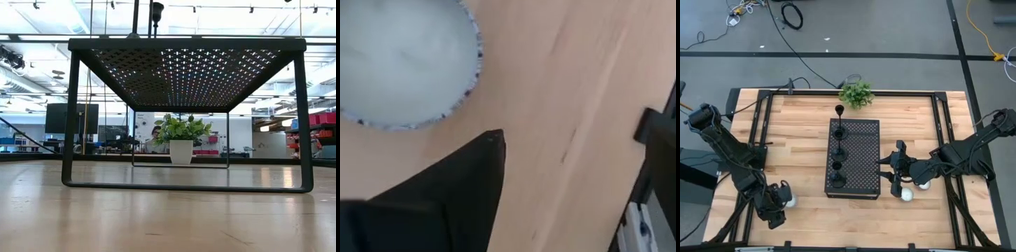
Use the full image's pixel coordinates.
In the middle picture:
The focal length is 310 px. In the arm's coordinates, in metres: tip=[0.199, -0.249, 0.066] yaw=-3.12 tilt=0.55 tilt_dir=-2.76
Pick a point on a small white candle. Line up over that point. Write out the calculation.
Small white candle: pixel (389, 47)
Going straight down, the gripper lands at: (503, 103)
Error right in the image ~ -0.055 m
Error up in the image ~ 0.033 m
Image right, in the arm's axes = (cos(yaw), sin(yaw)) = (cos(-3.12), sin(-3.12)) = (-1.000, -0.022)
Image up, in the arm's axes = (-sin(yaw), cos(yaw)) = (0.022, -1.000)
Move = error right * image right + error up * image up = -0.055 * (-1.000, -0.022) + 0.033 * (0.022, -1.000) = (0.056, -0.032) m
Goal = tip + move = (0.199, -0.249) + (0.056, -0.032) = (0.255, -0.281) m
Length of the move = sqrt(0.056**2 + (-0.032)**2) = 0.064 m
Already lined up (within 0.02 m)? 0.064 >= 0.02, so no
